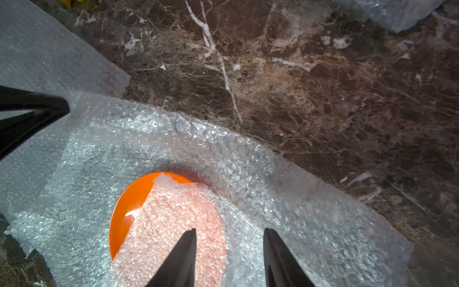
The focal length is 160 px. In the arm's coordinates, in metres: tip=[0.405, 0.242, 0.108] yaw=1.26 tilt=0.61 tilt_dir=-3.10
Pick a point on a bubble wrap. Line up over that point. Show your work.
Bubble wrap: pixel (129, 140)
Where the gripper would land: (246, 204)
Error right in the image ≈ -0.160 m
Error up in the image ≈ 0.072 m
Image right, in the arm's axes = (cos(yaw), sin(yaw)) = (cos(1.26), sin(1.26)) = (0.306, 0.952)
Image up, in the arm's axes = (-sin(yaw), cos(yaw)) = (-0.952, 0.306)
Move = error right × image right + error up × image up = -0.160 × (0.306, 0.952) + 0.072 × (-0.952, 0.306) = (-0.118, -0.130) m
Goal = tip + move = (0.405, 0.242) + (-0.118, -0.130) = (0.287, 0.112) m
Distance to move = √((-0.118)² + (-0.130)²) = 0.176 m
Lined up already (within 0.02 m)? 0.176 ≥ 0.02, so no
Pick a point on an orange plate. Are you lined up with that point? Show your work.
Orange plate: pixel (131, 200)
Where the gripper would land: (246, 204)
Error right in the image ≈ -0.146 m
Error up in the image ≈ -0.003 m
Image right, in the arm's axes = (cos(yaw), sin(yaw)) = (cos(1.26), sin(1.26)) = (0.306, 0.952)
Image up, in the arm's axes = (-sin(yaw), cos(yaw)) = (-0.952, 0.306)
Move = error right × image right + error up × image up = -0.146 × (0.306, 0.952) + (-0.003) × (-0.952, 0.306) = (-0.042, -0.140) m
Goal = tip + move = (0.405, 0.242) + (-0.042, -0.140) = (0.363, 0.102) m
Distance to move = √((-0.042)² + (-0.140)²) = 0.146 m
Lined up (within 0.02 m)? 0.146 ≥ 0.02, so no
